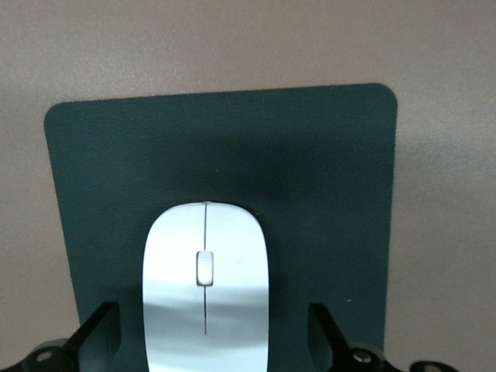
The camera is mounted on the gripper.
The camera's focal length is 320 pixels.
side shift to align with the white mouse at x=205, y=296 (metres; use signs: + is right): -0.003
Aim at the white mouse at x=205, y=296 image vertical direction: up
